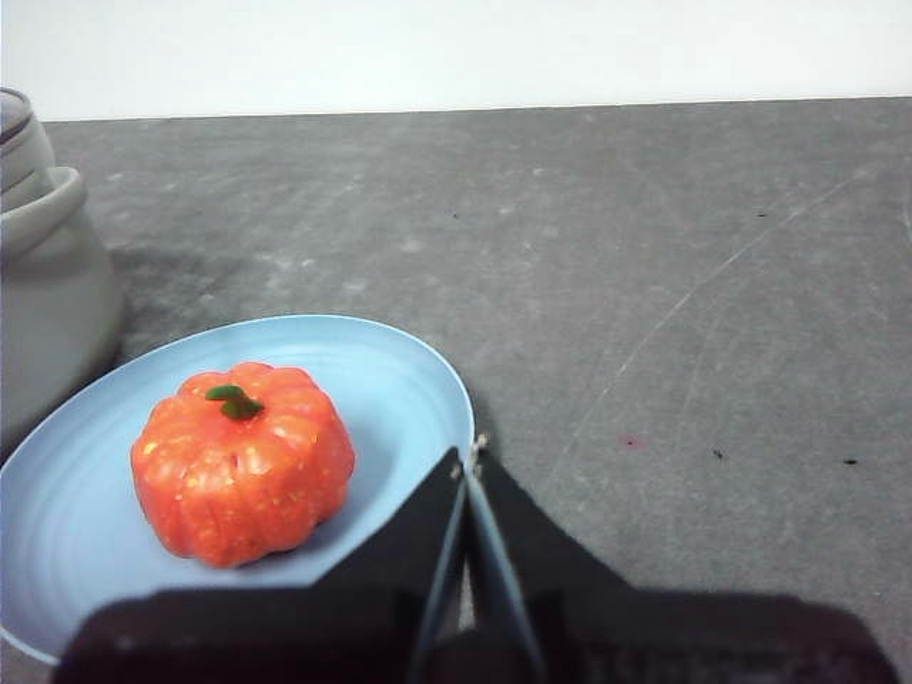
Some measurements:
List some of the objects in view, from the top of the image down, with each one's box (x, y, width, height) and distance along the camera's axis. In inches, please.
- gray ceramic pot: [0, 167, 124, 288], 11.8 in
- light blue plate: [0, 315, 473, 349], 10.5 in
- orange pumpkin: [131, 362, 224, 205], 8.8 in

